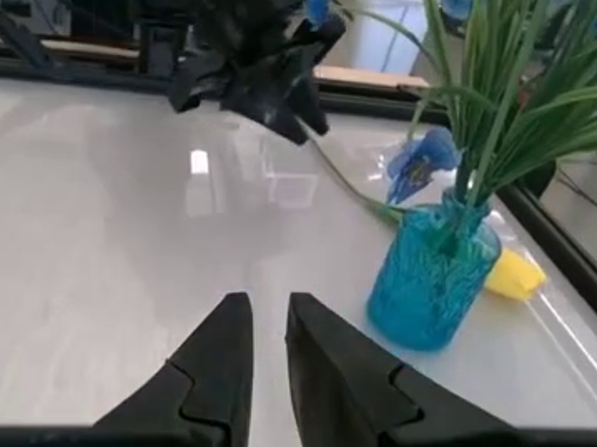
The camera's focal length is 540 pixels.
**Tool tip moves 30 centimetres along its heading. Still short of the blue vase at (443, 251) afterwards?**
no

**is the blue vase at (443, 251) on the gripper's right side**
yes

